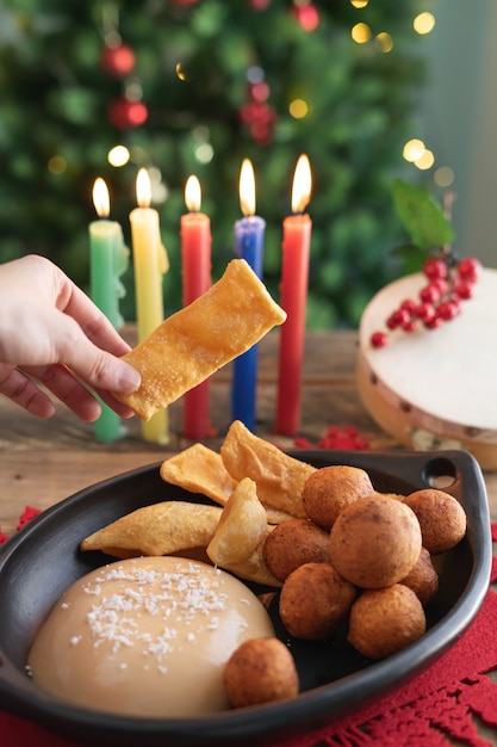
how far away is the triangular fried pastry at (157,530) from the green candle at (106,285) 8.9in.
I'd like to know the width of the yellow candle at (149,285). 0.7in.
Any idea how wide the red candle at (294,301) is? 0.7in.
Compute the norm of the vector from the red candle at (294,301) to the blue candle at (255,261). 1.7in.
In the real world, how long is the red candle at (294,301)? 7.7in.
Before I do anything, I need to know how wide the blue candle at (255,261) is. 0.9in.
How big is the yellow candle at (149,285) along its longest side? 7.5in.
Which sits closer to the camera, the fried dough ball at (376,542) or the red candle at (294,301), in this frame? The fried dough ball.
